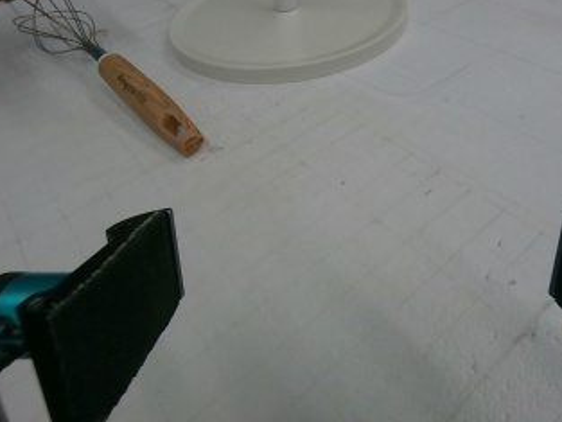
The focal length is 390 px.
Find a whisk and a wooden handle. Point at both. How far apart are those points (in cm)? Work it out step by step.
Whisk: at (60, 26), depth ~ 39.0 cm
Wooden handle: at (131, 85), depth ~ 25.4 cm
Difference in the image plane ~ 17.3 cm
Depth difference = 39.0 - 25.4 = 13.6 cm
Total distance = sqrt(difference in the image plane**2 + depth difference**2) = sqrt(17.3**2 + 13.6**2) = 22.0 cm
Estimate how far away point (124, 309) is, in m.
0.070
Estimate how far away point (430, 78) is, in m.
0.270
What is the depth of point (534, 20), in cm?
31.6
